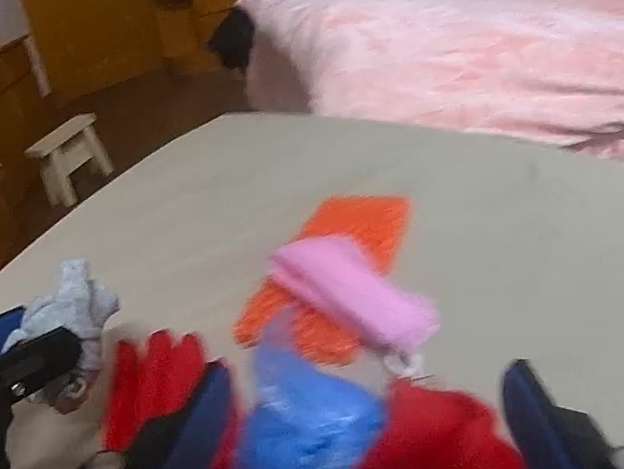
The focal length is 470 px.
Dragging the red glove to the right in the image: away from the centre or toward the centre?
toward the centre
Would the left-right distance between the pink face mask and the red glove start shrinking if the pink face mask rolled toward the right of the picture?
no
